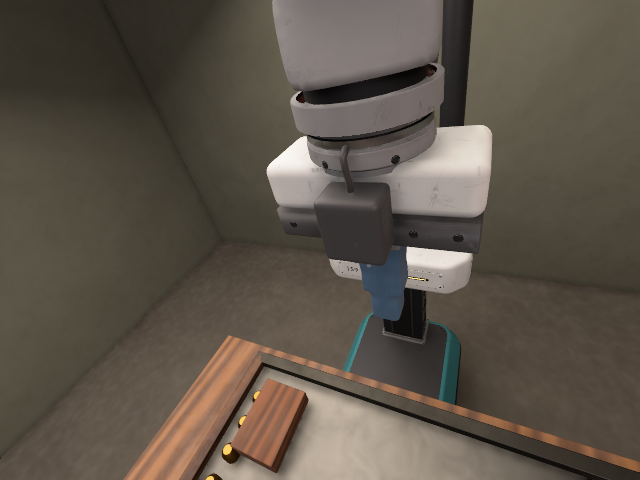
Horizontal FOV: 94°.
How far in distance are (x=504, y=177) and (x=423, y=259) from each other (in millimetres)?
1076

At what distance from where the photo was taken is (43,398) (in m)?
1.659

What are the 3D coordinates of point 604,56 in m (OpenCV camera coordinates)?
(1.004, -0.647, 1.060)

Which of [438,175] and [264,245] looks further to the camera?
[264,245]

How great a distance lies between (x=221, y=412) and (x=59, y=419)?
1.714m

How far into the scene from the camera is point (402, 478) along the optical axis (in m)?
0.475

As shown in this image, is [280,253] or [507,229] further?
[280,253]

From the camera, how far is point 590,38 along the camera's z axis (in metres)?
1.047

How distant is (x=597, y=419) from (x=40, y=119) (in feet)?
9.313

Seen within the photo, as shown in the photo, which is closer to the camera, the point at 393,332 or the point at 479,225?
the point at 479,225

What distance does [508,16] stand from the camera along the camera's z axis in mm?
1095

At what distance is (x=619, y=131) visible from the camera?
1.168 meters

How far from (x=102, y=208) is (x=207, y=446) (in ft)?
5.880

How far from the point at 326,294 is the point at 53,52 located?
6.509 ft

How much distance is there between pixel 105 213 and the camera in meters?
1.851

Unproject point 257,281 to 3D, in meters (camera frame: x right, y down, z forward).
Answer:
(-0.457, 0.303, 2.196)

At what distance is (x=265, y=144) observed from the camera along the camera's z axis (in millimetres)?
1892

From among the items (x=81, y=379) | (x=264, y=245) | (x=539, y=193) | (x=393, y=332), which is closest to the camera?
(x=393, y=332)

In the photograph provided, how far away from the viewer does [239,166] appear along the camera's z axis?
6.887ft

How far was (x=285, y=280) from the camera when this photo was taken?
2143 mm

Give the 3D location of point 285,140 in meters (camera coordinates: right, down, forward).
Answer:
(-0.208, -0.600, 1.813)

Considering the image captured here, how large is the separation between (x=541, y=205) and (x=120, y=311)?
2.534 m

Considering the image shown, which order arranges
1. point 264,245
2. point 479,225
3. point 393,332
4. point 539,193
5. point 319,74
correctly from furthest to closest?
point 264,245 > point 539,193 > point 393,332 > point 479,225 > point 319,74
